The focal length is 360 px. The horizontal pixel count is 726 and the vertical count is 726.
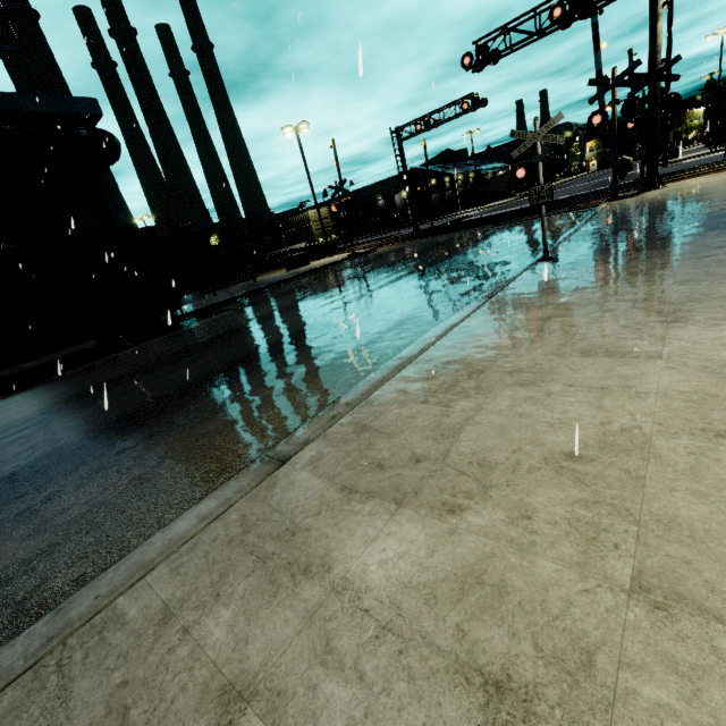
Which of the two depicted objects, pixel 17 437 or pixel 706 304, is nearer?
pixel 706 304

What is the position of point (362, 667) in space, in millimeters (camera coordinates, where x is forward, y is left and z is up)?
(1600, 2, -1342)

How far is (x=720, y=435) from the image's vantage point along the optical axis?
231 cm

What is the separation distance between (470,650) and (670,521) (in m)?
1.24

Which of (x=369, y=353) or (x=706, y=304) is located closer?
(x=706, y=304)

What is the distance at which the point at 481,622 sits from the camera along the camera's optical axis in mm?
1648

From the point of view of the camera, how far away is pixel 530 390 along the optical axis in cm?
336

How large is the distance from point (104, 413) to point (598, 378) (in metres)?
7.97

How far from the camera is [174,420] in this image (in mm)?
5684

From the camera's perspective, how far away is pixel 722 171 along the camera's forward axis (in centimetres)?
1612

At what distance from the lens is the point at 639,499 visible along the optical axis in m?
2.03

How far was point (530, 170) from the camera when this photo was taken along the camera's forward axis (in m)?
7.71

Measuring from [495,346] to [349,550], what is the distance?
3184 mm

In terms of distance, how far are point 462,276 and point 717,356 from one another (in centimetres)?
782

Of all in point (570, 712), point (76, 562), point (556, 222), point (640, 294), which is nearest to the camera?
point (570, 712)

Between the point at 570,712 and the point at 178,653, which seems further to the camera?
the point at 178,653

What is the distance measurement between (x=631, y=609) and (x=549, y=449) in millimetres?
1129

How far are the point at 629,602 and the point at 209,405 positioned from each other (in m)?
5.67

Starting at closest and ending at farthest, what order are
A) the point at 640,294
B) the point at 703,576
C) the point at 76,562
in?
the point at 703,576
the point at 76,562
the point at 640,294

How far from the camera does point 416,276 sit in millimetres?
12531

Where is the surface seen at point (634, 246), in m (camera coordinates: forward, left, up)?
(7.47, -5.59, 2.39)

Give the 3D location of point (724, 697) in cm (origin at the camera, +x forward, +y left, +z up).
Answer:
(124, -124, -114)

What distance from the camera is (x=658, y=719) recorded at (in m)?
1.23
